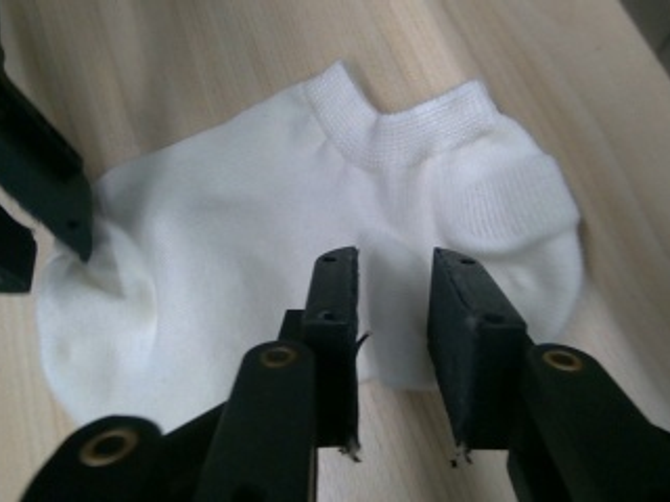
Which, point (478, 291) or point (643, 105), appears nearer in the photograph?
point (478, 291)

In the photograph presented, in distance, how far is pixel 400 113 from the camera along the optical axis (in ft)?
0.42

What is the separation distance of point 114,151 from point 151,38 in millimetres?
40

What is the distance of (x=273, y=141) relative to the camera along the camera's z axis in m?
0.14

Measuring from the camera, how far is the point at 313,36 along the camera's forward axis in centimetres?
14.0

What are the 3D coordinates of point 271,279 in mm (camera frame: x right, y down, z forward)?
(-18, 8, 130)

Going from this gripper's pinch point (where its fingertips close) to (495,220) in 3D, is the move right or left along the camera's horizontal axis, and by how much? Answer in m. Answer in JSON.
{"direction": "right", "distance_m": 0.030}

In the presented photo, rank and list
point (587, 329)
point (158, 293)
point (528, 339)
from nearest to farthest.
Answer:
1. point (528, 339)
2. point (587, 329)
3. point (158, 293)

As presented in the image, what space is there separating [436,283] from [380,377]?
0.133 ft

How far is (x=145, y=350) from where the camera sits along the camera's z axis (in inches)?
5.23

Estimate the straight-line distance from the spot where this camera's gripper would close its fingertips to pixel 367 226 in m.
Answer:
0.02

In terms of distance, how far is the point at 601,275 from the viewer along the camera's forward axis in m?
0.11

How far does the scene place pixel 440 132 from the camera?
0.12 metres

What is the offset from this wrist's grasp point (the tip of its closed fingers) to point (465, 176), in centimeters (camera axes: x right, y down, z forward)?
(2.3, -2.7, 1.0)

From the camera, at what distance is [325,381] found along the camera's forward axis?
73 mm

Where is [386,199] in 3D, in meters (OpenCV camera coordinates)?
(0.014, -0.014, 0.127)

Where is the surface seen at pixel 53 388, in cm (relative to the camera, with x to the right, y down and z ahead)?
(-8.2, 4.0, 13.4)

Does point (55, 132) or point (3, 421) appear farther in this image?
point (3, 421)

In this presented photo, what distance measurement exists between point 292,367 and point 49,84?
148 millimetres

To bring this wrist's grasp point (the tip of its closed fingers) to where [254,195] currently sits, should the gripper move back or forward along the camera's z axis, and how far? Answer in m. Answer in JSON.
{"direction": "forward", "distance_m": 0.023}

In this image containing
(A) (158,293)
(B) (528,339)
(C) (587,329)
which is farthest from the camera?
(A) (158,293)

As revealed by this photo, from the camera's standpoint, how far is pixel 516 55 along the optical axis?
126mm

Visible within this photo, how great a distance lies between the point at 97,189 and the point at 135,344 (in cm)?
5.0

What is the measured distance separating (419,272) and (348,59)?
68 millimetres

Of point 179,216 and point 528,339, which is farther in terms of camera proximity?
point 179,216

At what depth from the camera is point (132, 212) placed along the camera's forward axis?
141 millimetres

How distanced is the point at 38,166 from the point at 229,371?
0.222ft
